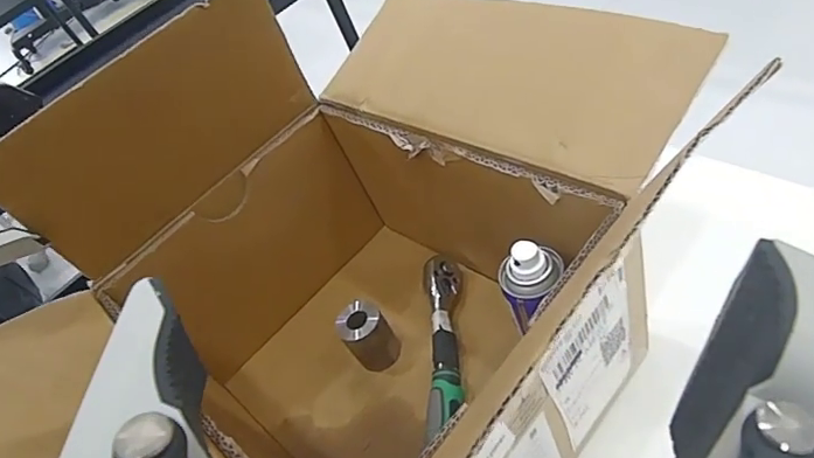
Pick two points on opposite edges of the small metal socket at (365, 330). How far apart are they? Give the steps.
Actual size ~ 5.9 cm
Endpoints: (347, 306), (391, 365)
Apparent size = sqrt((391 - 347)**2 + (365 - 306)**2) = 74 px
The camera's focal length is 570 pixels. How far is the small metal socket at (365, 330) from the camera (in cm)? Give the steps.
Distance from the camera = focal length * actual size / apparent size = 570 * 5.9 / 74 = 45.4 cm
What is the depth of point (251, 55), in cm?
42.9
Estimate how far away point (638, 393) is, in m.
0.403
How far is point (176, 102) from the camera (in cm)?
40.0
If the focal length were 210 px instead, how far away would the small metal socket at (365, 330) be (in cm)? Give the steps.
Distance from the camera = focal length * actual size / apparent size = 210 * 5.9 / 74 = 16.7 cm
